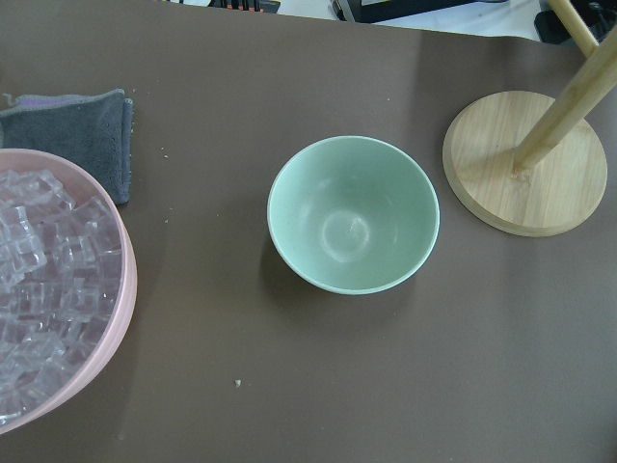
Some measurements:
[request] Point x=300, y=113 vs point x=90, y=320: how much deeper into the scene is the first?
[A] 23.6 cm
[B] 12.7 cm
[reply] [B]
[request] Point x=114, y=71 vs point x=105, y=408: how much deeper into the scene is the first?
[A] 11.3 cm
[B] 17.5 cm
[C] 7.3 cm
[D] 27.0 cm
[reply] [A]
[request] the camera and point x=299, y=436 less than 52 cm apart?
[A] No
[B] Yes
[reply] [B]
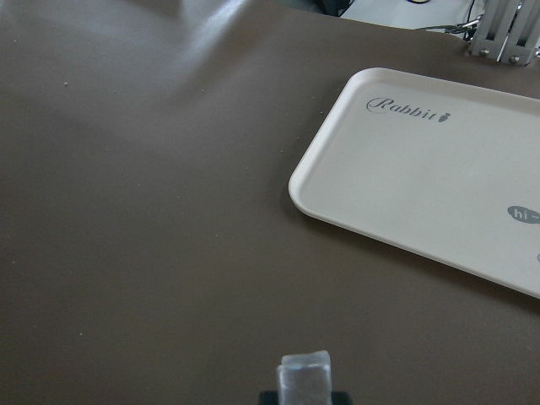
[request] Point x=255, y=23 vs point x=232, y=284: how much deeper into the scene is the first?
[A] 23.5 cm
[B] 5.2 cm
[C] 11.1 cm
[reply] [A]
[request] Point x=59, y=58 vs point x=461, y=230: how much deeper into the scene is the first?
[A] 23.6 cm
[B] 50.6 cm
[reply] [A]
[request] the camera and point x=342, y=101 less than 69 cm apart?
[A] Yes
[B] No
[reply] [A]
